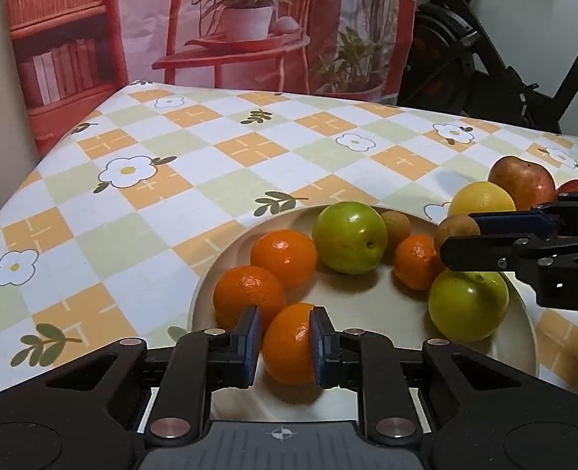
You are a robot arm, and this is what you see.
* **the spot at pixel [167, 323] camera range (inches):** 8
* **deeper object, the checked table at pixel [239, 144] vs the mandarin at pixel [288, 347]:** checked table
* **depth at the plate at pixel [524, 339] (inches):** 7
* **camera-nearest of the spot at pixel [203, 110] and the spot at pixel [308, 275]:** spot at pixel [308, 275]
* **Euclidean the checked table at pixel [239, 144]–the spot at pixel [308, 275] (inches):** 8
* **camera depth of the spot at pixel [371, 404] (inches):** 3
* **range to the spot at pixel [226, 105] (inches):** 18
